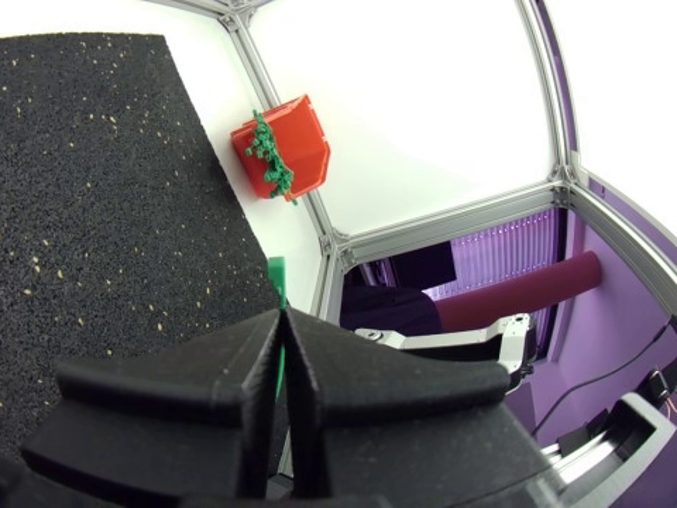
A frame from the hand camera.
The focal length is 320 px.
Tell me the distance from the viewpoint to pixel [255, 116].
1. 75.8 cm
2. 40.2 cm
2
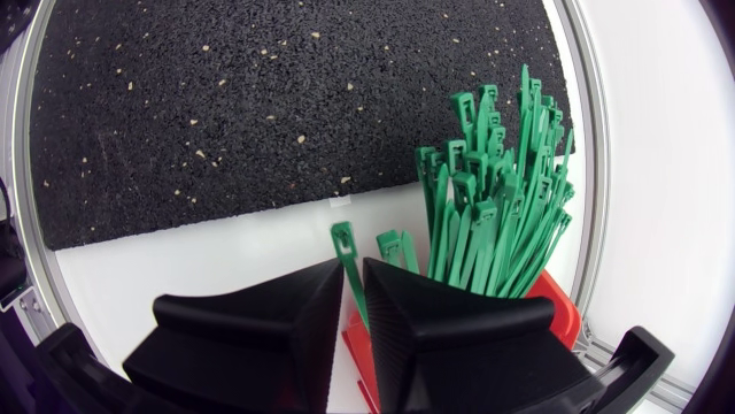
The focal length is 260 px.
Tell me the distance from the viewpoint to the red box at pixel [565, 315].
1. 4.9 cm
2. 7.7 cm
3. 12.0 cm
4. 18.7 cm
3
